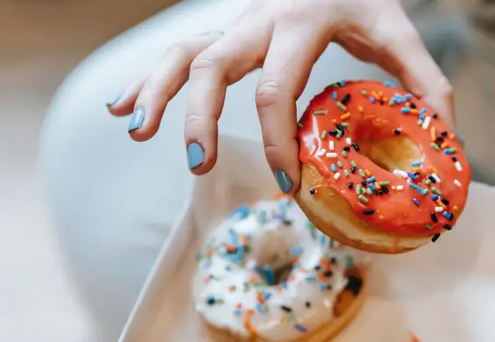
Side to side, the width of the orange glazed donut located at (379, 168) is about 8.6 cm.
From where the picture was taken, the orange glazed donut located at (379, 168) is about 44.3 cm away.
